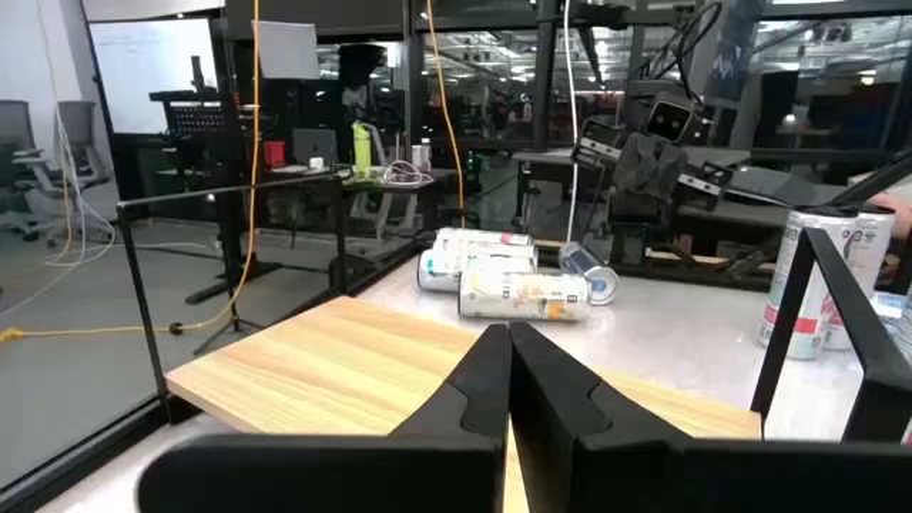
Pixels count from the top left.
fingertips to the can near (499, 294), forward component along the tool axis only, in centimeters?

40.4cm ahead.

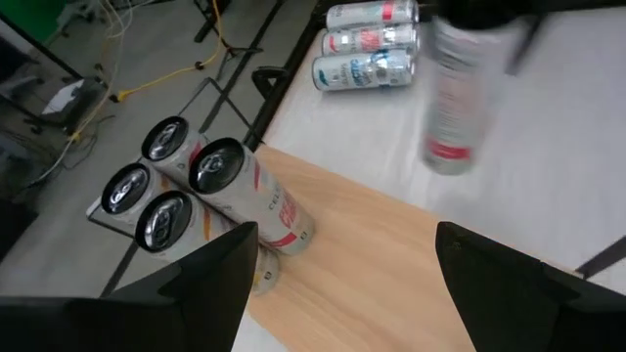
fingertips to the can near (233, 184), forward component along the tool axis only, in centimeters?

13.3cm ahead.

